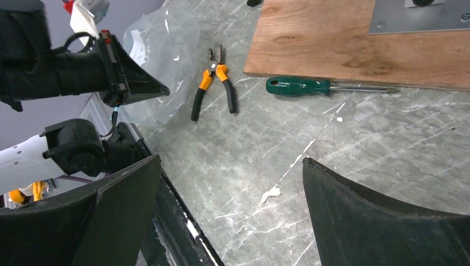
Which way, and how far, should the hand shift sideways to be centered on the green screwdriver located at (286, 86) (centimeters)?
Right: 7 centimeters.

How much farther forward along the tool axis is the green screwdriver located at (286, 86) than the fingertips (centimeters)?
Approximately 18 centimeters.

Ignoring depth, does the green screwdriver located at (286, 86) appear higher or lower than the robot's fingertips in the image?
Higher.

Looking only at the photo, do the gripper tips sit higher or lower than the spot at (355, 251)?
Higher.

